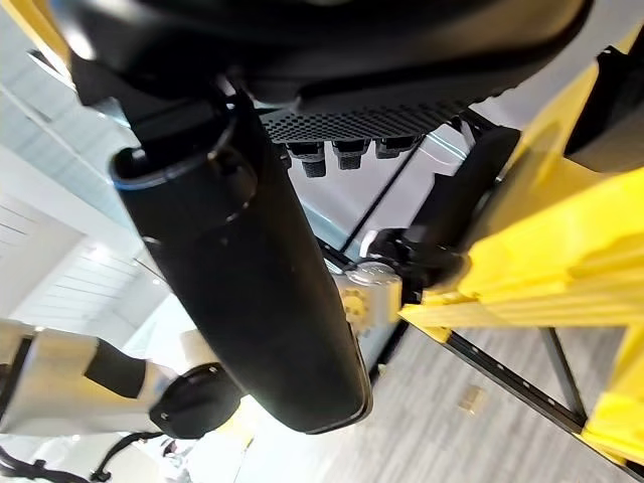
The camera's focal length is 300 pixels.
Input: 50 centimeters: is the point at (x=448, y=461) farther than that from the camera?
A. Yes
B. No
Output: A
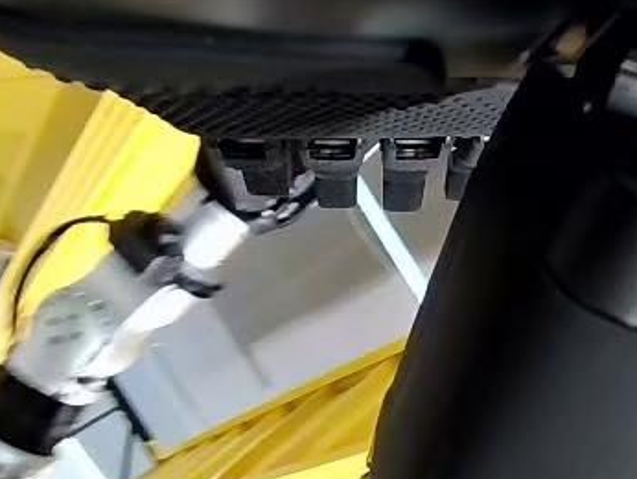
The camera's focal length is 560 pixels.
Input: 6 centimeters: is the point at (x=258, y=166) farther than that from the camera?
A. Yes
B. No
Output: A
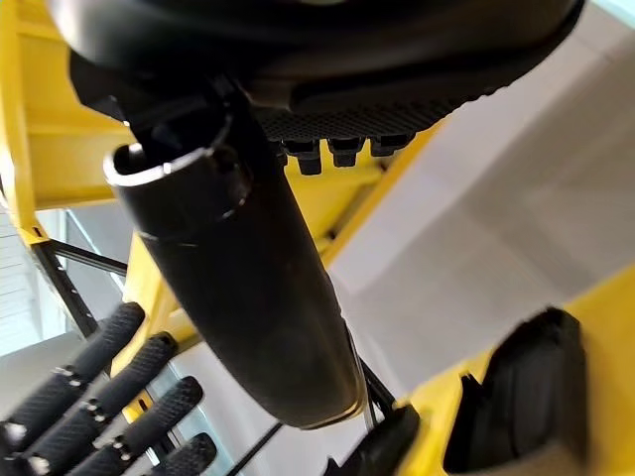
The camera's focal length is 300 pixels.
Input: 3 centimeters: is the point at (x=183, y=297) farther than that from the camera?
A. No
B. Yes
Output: B
